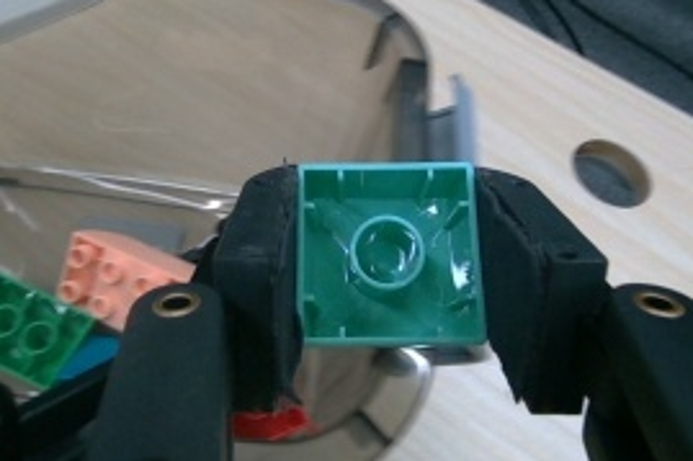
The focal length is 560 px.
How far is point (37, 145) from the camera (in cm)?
30.0
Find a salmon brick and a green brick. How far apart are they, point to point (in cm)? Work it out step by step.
Salmon brick: at (119, 271), depth ≈ 23.9 cm
Green brick: at (390, 253), depth ≈ 9.8 cm
Difference across the image ≈ 10.6 cm
Depth difference = 23.9 − 9.8 = 14.1 cm
Distance = √(difference across the image² + depth difference²) = √(10.6² + 14.1²) = 17.6 cm
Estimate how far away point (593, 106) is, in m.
0.371
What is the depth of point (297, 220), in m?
0.094
